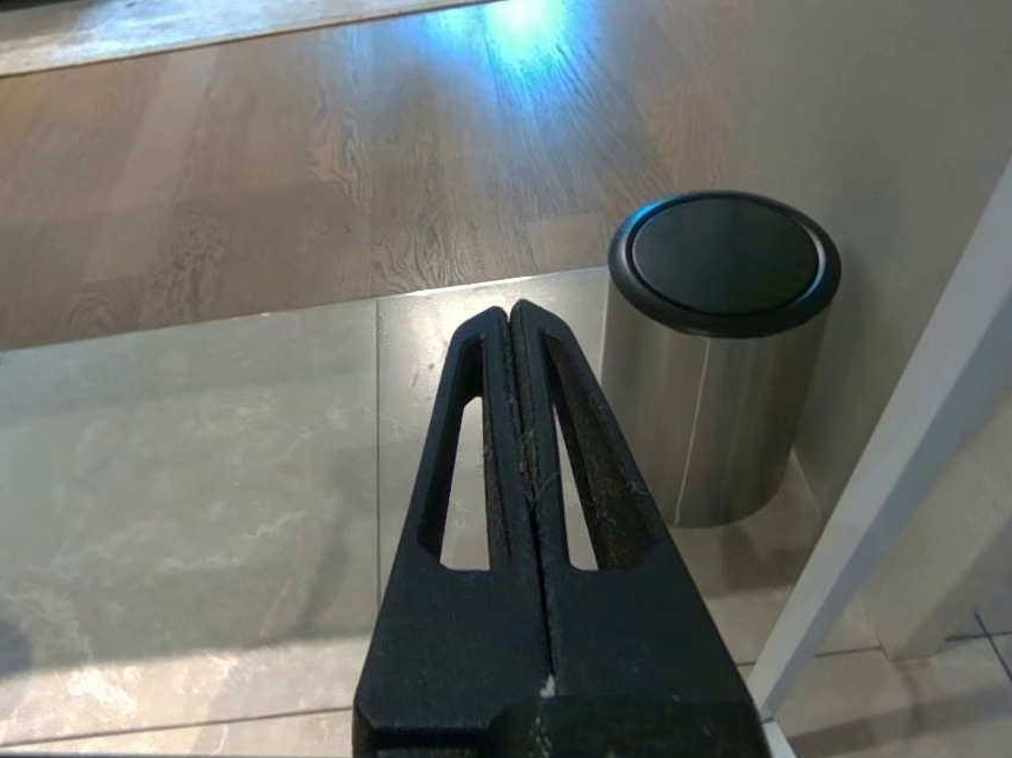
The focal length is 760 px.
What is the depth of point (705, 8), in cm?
164.1
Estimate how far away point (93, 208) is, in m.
1.404
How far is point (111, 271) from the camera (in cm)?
127.7
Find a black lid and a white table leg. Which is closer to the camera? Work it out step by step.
Black lid: at (727, 257), depth ≈ 69.9 cm
White table leg: at (989, 347), depth ≈ 26.1 cm
Depths: 26.1 < 69.9
Closer to the camera: white table leg
